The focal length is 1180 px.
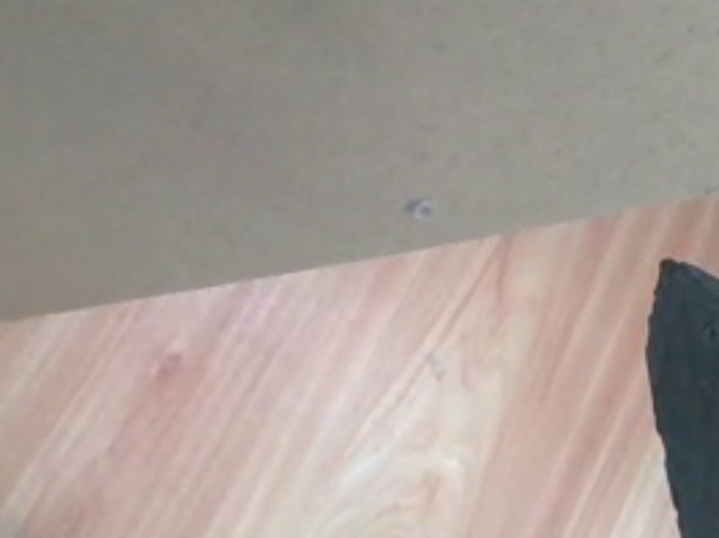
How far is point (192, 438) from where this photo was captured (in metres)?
0.324

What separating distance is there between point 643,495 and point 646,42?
21.5 cm

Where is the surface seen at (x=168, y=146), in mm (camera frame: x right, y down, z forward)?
(-40, -26, 242)

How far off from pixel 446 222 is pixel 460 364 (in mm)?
116

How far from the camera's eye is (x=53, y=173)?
25.0 cm

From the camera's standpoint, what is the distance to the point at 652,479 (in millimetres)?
399

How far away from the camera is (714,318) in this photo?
128 mm

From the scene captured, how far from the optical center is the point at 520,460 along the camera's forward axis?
37.5cm

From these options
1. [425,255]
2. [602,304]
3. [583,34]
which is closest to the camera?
[583,34]

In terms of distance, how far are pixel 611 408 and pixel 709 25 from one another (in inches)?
7.69

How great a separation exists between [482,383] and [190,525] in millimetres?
99

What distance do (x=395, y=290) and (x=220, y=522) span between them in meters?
0.082

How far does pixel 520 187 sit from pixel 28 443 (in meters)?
0.145

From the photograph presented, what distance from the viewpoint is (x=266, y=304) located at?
1.091ft

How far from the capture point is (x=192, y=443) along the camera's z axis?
32.4 centimetres

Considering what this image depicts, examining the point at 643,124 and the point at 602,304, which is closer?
the point at 643,124

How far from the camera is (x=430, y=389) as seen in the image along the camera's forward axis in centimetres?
35.8

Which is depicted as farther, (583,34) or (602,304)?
(602,304)

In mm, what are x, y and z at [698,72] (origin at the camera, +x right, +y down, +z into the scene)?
(65, -38, 225)

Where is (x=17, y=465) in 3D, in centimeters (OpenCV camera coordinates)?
(-8.7, 4.9, 30.3)

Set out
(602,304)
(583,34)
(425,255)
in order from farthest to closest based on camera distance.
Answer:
(602,304), (425,255), (583,34)

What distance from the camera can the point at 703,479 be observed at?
131 mm
